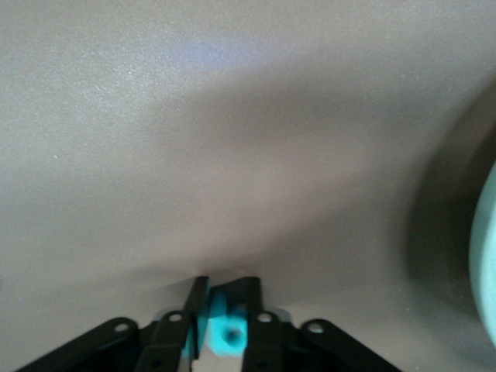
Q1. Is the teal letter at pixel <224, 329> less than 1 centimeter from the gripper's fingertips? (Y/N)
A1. N

